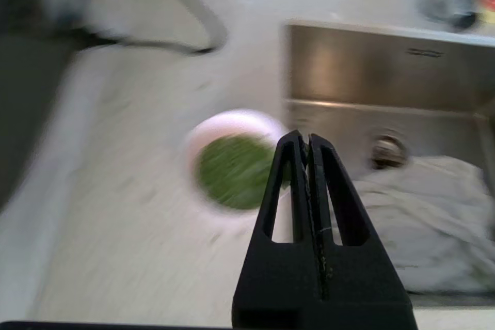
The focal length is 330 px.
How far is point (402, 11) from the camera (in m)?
0.556
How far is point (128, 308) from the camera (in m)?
0.353
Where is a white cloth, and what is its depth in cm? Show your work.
Pixel: (427, 201)
Opposite edges: (410, 160), (465, 292)
Size in pixels = √((465 − 410)² + (292 − 160)²) = 143 px
Real size ≈ 24.4 cm
Distance from the camera = focal length × real size / size in pixels = 330 × 24.4 / 143 = 56.3 cm
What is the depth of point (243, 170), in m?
0.398
